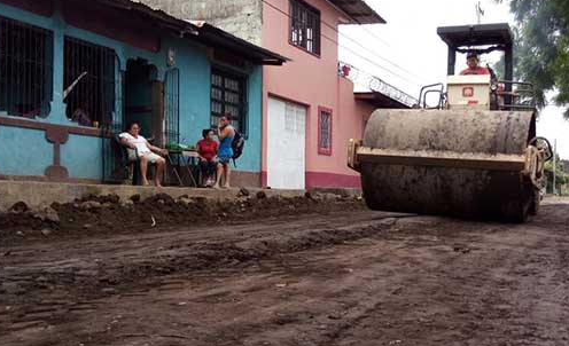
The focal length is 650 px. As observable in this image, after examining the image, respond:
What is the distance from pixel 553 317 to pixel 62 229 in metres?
5.69

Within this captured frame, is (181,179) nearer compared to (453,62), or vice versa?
(453,62)

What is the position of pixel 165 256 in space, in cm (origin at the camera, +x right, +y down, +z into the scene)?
(-88, 62, 482)

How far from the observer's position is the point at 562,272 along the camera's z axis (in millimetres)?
4540

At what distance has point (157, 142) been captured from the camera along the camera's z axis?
1244 cm

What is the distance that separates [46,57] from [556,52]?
17.9 m

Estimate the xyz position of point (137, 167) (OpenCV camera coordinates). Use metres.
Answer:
(-2.61, -0.09, 11.55)

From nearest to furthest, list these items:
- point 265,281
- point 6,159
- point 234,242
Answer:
point 265,281, point 234,242, point 6,159

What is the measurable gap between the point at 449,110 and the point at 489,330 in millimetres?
5567

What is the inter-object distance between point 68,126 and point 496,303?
8365 mm

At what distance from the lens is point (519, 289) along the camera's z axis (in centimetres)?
388

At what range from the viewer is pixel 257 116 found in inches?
625

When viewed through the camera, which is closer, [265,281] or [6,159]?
[265,281]

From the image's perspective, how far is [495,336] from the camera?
282 centimetres

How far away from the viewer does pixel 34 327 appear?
9.45 ft

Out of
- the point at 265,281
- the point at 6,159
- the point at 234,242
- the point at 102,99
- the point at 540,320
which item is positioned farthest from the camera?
the point at 102,99

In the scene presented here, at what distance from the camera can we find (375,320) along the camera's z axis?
3046 mm

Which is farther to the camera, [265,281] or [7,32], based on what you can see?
[7,32]

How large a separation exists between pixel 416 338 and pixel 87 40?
948cm

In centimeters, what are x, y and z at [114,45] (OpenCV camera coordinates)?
(-300, -225, 1154)

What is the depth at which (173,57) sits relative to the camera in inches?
511

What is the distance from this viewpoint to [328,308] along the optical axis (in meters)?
3.25

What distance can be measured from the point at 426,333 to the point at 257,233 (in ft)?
12.9
